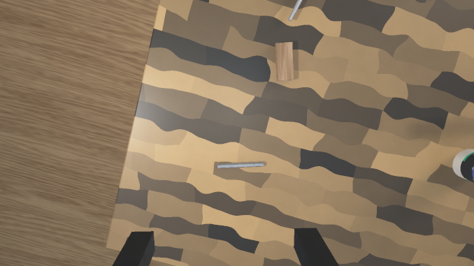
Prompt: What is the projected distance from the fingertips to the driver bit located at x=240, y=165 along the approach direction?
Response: Moving straight along its axis, the tool tip reaches the level of the driver bit located at x=240, y=165 after 25.4 centimetres.

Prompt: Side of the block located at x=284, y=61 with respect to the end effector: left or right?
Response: Aligning the TCP with the block located at x=284, y=61 requires a shift to the right.

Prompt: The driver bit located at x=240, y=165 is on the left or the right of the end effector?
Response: To reach the driver bit located at x=240, y=165, the hand has to go right.

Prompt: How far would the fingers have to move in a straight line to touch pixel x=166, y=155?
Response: Distance from the claw tips to pixel x=166, y=155 is estimated at 27.8 centimetres.

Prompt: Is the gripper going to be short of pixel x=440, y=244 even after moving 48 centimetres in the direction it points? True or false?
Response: false

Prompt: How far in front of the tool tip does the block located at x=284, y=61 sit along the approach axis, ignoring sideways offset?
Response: Along where the gripper points, the separation between its tips and the block located at x=284, y=61 is 25.0 centimetres.

